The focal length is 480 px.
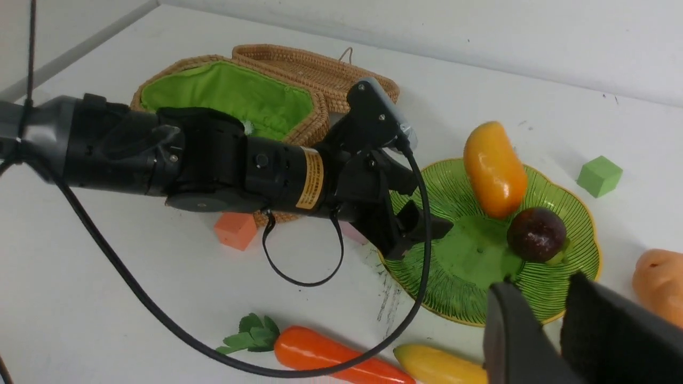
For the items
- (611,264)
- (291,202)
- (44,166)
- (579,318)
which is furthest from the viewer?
(611,264)

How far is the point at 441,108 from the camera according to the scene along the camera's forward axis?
79.2 cm

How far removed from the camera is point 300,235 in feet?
2.06

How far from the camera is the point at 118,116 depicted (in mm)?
313

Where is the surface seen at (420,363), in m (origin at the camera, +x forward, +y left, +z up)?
(0.472, -0.067, -0.158)

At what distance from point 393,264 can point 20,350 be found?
1.444ft

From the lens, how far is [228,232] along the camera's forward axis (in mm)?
595

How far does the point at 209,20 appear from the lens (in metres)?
1.04

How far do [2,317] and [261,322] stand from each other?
0.34 meters

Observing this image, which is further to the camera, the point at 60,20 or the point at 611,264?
the point at 60,20

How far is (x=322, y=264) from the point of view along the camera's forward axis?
0.59 m

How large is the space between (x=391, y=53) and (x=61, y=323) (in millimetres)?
685

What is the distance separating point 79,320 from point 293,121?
0.36 meters

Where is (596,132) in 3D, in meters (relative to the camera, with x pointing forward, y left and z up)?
(0.717, -0.361, 0.101)

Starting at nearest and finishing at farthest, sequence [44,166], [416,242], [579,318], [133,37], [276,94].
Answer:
[579,318] → [44,166] → [416,242] → [276,94] → [133,37]

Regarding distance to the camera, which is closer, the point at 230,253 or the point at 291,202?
the point at 291,202

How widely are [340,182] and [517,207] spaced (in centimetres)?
27.8

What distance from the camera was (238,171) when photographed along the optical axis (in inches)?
13.18

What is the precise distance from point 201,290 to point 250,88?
0.942 ft

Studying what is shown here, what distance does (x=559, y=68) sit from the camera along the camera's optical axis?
782 millimetres

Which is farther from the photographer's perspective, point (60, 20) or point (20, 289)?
point (60, 20)

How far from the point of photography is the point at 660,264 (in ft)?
1.62

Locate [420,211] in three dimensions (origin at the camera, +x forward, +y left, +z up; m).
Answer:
(0.414, -0.059, -0.009)
